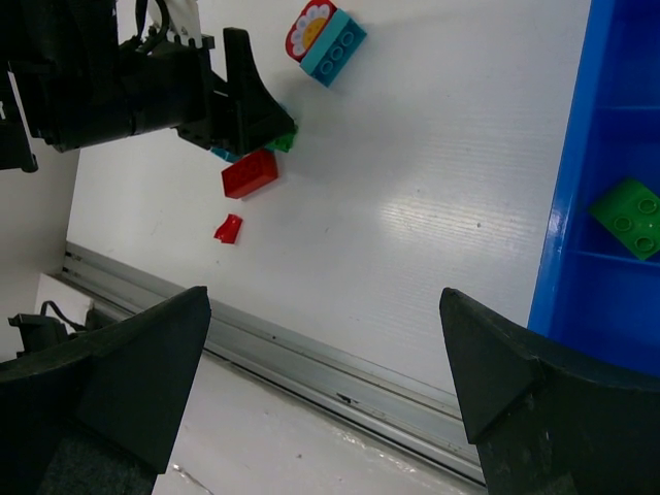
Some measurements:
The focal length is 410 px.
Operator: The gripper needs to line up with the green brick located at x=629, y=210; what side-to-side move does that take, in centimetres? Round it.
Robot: 18 to the right
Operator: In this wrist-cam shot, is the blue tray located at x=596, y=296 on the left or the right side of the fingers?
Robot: right
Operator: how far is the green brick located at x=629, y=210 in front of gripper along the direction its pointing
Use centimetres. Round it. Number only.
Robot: 9
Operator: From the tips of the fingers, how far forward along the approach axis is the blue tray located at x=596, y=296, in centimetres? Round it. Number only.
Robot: 6
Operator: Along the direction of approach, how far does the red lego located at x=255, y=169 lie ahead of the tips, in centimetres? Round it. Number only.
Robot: 26
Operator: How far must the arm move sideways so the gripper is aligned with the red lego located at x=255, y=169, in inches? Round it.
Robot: 3 to the left
